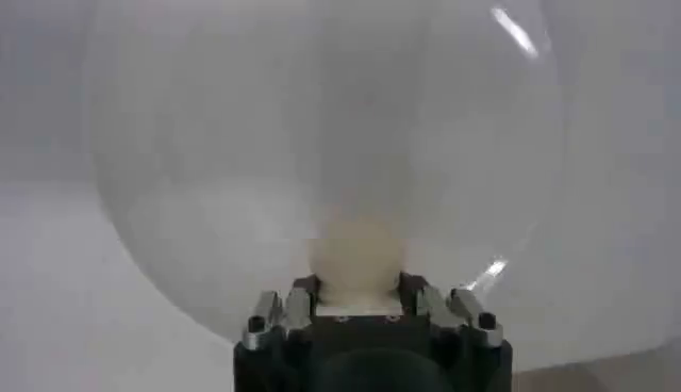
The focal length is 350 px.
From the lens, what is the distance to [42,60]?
0.203m

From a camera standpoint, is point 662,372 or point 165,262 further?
point 662,372

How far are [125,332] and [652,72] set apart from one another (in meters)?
0.451

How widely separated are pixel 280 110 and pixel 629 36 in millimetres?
280

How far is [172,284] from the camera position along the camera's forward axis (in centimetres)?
23.0

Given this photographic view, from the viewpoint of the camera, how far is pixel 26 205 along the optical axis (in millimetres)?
214

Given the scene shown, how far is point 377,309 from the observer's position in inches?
7.50

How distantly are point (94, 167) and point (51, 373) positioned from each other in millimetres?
149

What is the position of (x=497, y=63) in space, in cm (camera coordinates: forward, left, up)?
(24.7, -11.1, 9.9)

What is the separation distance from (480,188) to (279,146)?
0.507ft

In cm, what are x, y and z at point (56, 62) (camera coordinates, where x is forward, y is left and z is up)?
(20.5, 17.1, 8.3)

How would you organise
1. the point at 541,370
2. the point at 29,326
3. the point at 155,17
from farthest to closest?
the point at 541,370, the point at 29,326, the point at 155,17

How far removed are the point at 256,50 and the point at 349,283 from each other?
6.13 inches

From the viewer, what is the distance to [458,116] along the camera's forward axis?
0.254 metres

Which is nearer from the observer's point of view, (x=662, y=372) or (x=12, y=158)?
(x=12, y=158)

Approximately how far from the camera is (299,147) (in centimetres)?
23.7

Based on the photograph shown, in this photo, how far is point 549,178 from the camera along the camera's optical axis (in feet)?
0.900

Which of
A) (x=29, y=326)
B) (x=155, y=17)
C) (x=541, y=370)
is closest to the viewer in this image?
(x=155, y=17)

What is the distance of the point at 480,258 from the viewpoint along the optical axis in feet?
0.914

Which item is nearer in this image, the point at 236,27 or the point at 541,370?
the point at 236,27

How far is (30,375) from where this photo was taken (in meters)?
0.230

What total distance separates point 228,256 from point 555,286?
10.82 inches

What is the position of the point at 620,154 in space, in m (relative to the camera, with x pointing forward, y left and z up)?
(0.289, -0.234, 0.039)
